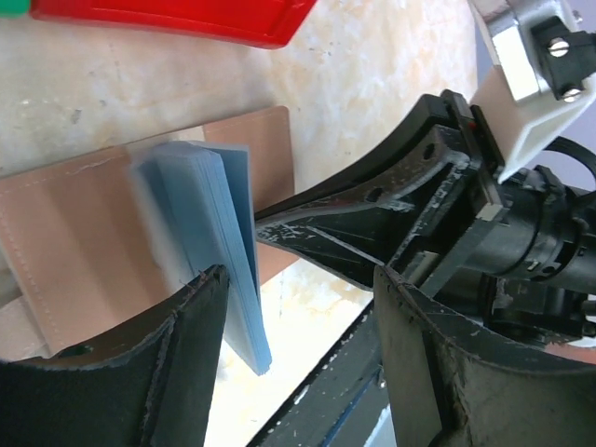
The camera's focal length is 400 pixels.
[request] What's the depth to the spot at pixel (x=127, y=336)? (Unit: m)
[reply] I'd say 0.083 m.
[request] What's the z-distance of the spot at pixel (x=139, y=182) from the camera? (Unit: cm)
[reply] It's 18.4 cm away.
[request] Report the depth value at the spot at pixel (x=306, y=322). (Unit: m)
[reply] Maybe 0.300 m.
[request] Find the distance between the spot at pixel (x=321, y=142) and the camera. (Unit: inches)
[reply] About 11.5 in.
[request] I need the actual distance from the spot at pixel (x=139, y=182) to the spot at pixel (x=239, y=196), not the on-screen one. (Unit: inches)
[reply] Approximately 2.4 in.
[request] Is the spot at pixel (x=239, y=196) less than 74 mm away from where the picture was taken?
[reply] No.
